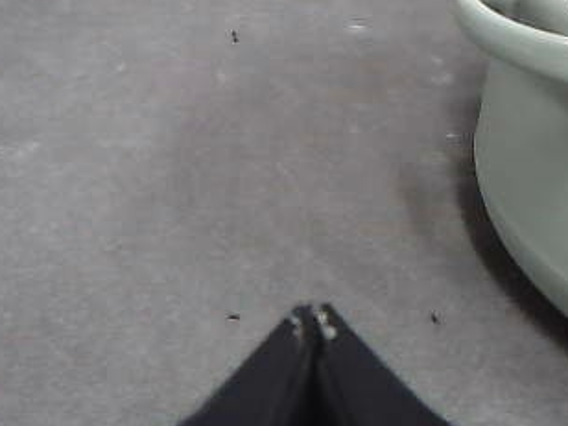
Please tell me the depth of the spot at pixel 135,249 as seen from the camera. Approx. 341 mm.
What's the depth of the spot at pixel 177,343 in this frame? Approx. 299 mm.
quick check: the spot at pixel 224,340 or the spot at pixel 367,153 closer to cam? The spot at pixel 224,340.
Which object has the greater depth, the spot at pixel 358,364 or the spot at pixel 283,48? The spot at pixel 283,48.
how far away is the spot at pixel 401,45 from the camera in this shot Approx. 500 mm.
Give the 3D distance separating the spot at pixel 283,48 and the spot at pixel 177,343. Approx. 246 mm.
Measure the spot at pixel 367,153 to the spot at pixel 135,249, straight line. Approx. 124 mm.
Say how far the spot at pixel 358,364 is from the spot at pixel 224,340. Approx. 196 mm.
